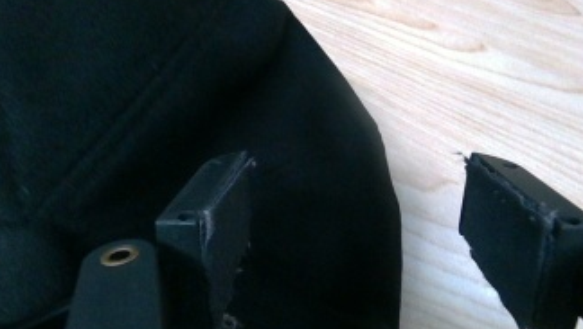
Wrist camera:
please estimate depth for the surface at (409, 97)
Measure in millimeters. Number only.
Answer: 227
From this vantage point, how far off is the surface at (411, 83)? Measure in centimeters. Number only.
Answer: 23.2
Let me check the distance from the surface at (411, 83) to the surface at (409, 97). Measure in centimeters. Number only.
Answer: 1.1
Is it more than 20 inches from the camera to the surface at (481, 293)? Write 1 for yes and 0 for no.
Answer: 0
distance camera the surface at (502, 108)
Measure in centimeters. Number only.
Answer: 22.2
